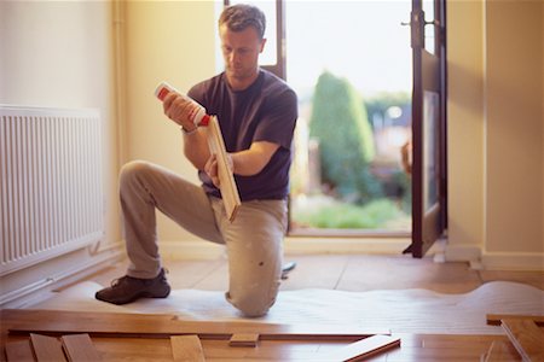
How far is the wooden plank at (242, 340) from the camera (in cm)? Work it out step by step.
Endpoints: (229, 340), (258, 340)
Actual size ≈ 8.6 cm
Size in the image = 258 − 229 = 29 px
Focal length ≈ 800 px
Depth = focal length × actual size / size in the image = 800 × 8.6 / 29 = 237.2 cm
